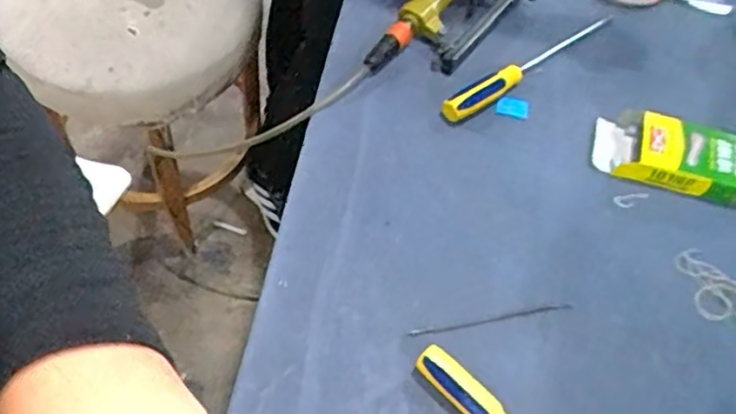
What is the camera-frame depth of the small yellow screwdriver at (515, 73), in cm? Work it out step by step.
Edges: (443, 118), (610, 18)
Actual size across the view ≈ 23.5 cm
Size in pixels = sqrt((610 - 443)^2 + (118 - 18)^2) = 195 px
Focal length ≈ 700 px
Depth = focal length * actual size / size in pixels = 700 * 23.5 / 195 = 84.4 cm
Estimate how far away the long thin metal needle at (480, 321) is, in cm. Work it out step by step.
Edges: (406, 336), (569, 305)
Actual size across the view ≈ 16.4 cm
Size in pixels = sqrt((569 - 406)^2 + (336 - 305)^2) = 166 px
Depth = focal length * actual size / size in pixels = 700 * 16.4 / 166 = 69.2 cm
